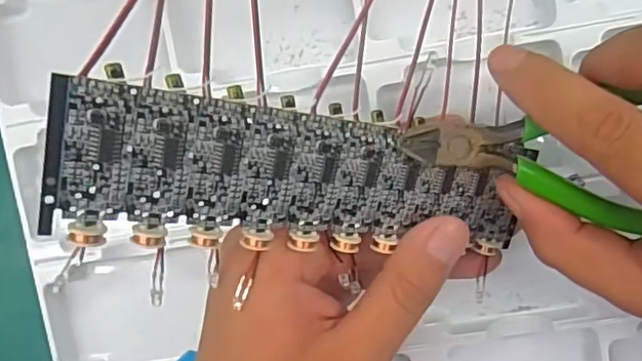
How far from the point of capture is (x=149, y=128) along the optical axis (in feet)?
0.565

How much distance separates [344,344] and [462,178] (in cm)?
7.3

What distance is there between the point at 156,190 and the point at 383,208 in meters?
0.075

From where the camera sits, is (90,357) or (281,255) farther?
(90,357)

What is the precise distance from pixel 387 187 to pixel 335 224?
0.071 feet

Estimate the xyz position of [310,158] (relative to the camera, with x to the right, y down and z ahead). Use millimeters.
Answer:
(-2, -6, 194)

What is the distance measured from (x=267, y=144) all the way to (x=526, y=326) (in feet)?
0.550

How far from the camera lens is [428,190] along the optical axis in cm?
21.7

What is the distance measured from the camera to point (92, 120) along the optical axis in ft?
0.545

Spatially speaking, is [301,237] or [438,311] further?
[438,311]

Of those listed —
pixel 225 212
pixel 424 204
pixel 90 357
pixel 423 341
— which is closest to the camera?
pixel 225 212

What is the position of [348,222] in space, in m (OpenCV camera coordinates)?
(0.010, 0.014, 0.208)

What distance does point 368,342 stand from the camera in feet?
0.676

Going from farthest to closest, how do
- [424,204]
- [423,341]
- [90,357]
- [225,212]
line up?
1. [90,357]
2. [423,341]
3. [424,204]
4. [225,212]

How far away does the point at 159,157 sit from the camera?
17.6 cm

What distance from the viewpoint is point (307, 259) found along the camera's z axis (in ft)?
0.684

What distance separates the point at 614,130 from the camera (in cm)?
17.0

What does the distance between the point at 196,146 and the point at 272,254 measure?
0.046 meters

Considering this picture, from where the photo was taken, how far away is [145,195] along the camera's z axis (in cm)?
17.8

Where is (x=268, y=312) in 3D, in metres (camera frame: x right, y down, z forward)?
(-0.017, 0.044, 0.206)

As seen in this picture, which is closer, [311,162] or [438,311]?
[311,162]

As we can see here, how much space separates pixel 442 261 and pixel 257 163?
71mm

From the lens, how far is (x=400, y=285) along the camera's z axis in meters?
0.207
